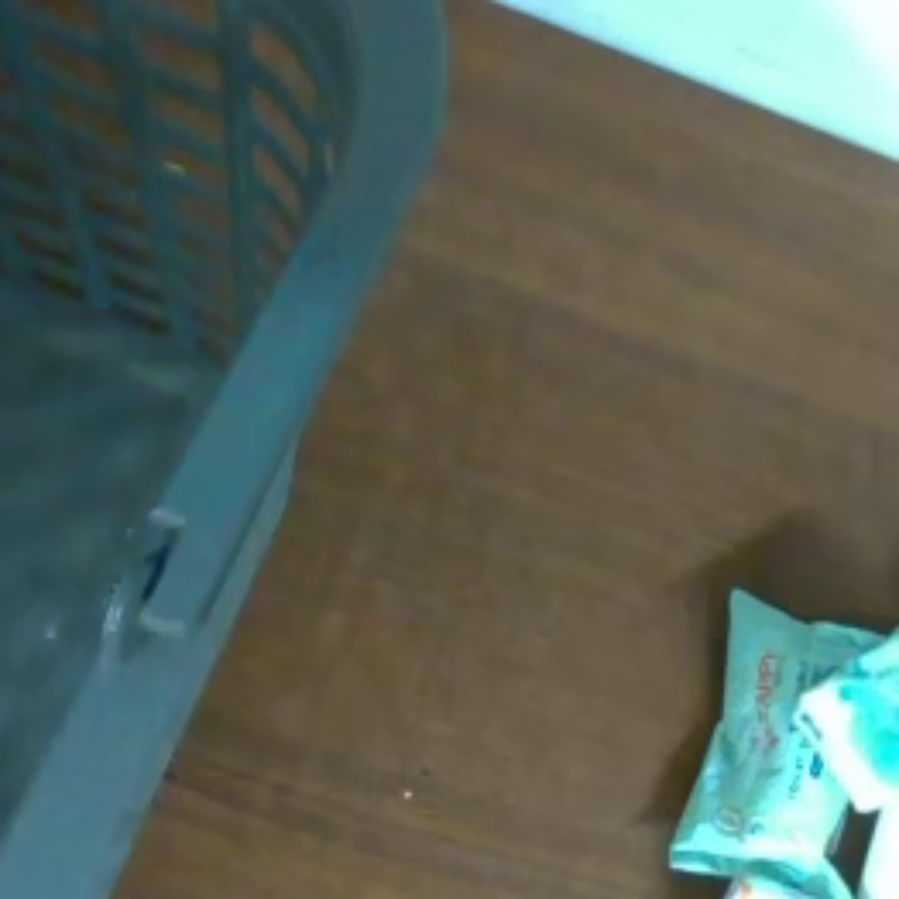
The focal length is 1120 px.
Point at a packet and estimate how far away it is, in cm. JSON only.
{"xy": [763, 814], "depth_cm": 46.0}
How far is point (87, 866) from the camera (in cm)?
21.1
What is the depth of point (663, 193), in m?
0.56
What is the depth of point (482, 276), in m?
0.53
